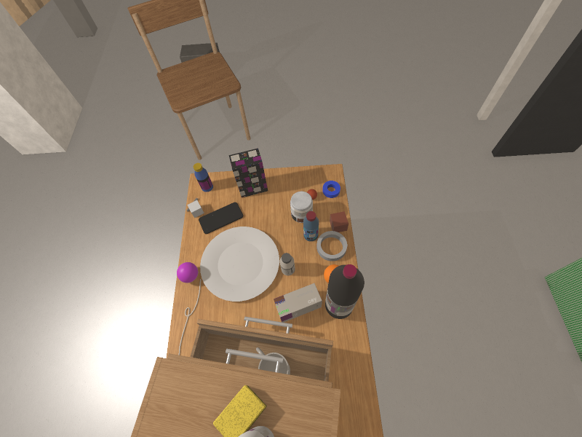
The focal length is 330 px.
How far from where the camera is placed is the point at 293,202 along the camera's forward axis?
3.604ft

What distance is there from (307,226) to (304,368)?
41.9cm

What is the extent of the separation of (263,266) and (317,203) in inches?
12.20

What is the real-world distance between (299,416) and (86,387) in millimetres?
1501

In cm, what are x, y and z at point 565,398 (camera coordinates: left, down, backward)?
(-128.1, 84.0, -152.5)

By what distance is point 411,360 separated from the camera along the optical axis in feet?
5.358

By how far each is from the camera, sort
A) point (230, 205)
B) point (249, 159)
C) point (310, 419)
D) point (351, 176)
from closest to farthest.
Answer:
point (310, 419), point (249, 159), point (230, 205), point (351, 176)

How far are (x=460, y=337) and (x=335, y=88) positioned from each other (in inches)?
77.33

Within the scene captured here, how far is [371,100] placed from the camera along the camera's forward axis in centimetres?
253.2

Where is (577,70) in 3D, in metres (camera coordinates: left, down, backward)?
(-1.432, -0.739, -1.631)

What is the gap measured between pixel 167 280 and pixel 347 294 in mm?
1410

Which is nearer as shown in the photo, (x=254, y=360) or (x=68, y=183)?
(x=254, y=360)

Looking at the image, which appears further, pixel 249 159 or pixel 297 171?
pixel 297 171

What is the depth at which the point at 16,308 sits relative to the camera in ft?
6.106

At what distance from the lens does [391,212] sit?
2.046m

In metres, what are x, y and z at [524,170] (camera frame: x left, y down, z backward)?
(-1.533, -0.313, -2.149)

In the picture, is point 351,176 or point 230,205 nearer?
point 230,205

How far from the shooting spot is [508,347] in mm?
1641

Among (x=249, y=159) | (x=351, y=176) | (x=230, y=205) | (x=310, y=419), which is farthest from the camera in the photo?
(x=351, y=176)

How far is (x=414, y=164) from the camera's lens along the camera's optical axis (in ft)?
7.274

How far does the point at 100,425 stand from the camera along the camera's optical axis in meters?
1.561

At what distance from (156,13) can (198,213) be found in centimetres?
136.4

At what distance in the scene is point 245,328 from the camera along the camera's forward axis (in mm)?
885
